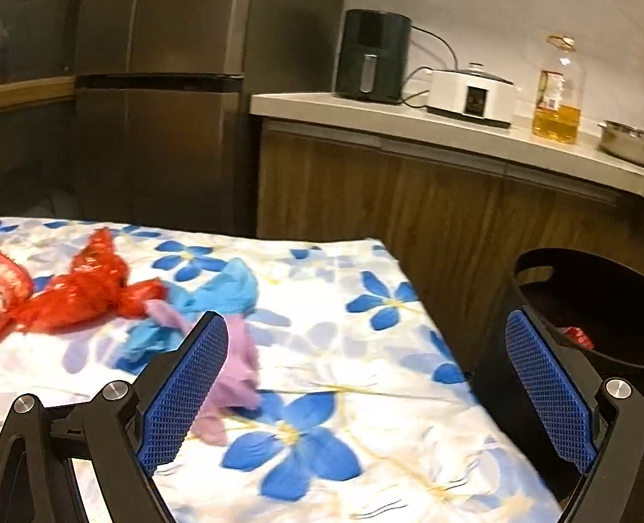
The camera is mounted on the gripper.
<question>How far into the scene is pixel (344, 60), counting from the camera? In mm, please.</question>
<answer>1025</answer>
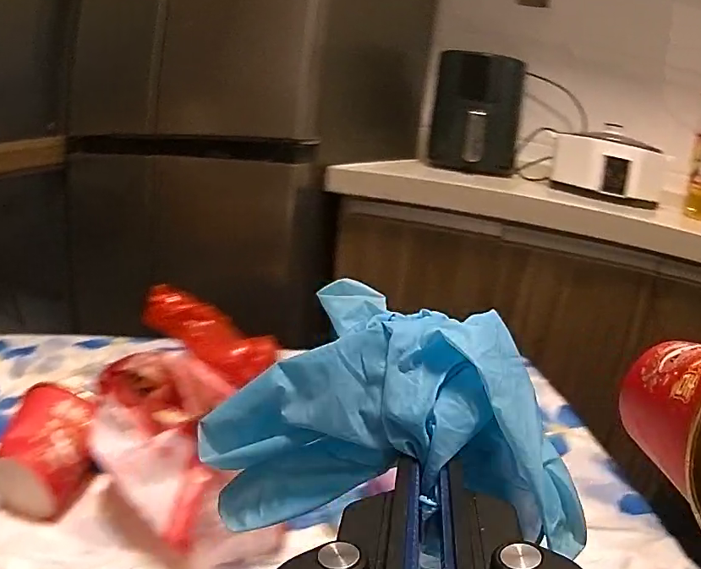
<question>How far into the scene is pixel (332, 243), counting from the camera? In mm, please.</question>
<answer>1055</answer>
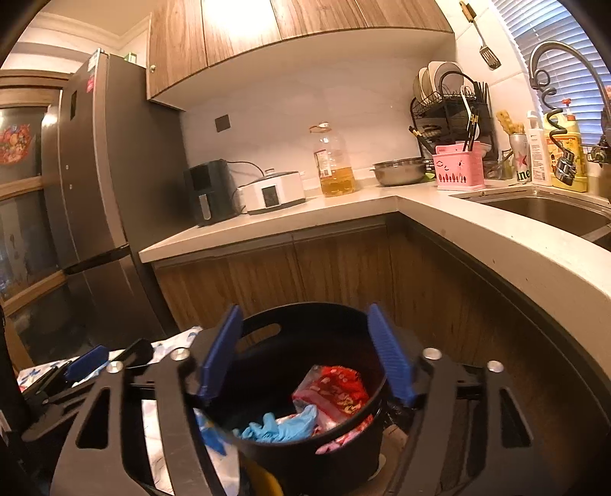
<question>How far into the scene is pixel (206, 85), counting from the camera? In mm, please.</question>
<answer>920</answer>
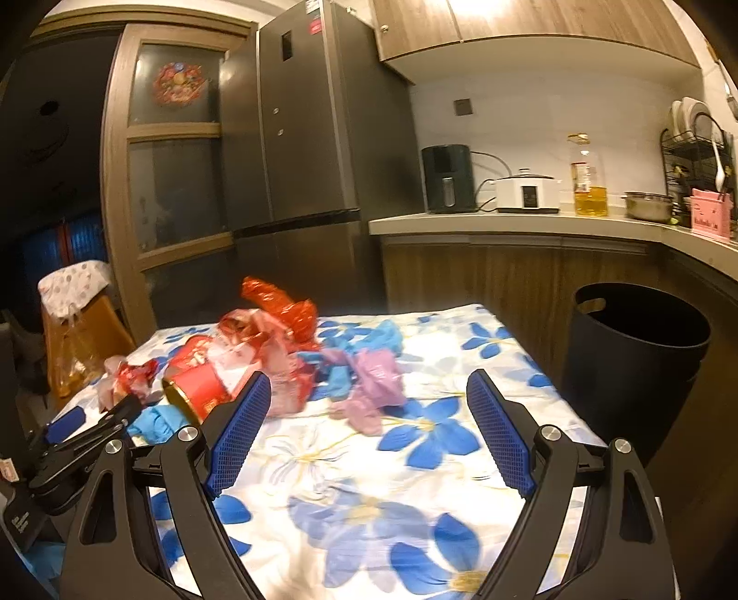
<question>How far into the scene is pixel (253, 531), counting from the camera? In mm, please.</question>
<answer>143</answer>
